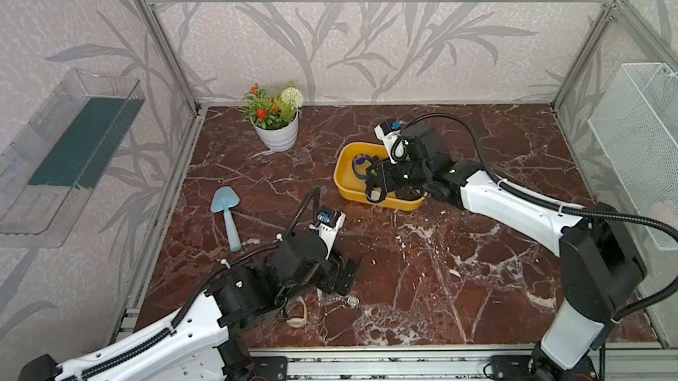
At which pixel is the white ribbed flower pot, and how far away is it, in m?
(282, 138), 1.064 m
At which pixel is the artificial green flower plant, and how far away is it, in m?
(268, 111), 1.005 m
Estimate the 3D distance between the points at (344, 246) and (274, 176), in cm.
28.5
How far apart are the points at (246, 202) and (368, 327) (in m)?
0.440
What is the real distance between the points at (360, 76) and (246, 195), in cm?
49.4
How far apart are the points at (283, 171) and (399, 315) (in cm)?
48.6
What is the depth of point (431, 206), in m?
0.998
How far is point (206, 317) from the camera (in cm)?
50.1
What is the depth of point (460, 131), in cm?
117.8
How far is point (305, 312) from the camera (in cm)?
81.1
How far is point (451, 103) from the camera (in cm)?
126.7
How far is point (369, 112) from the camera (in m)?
1.215
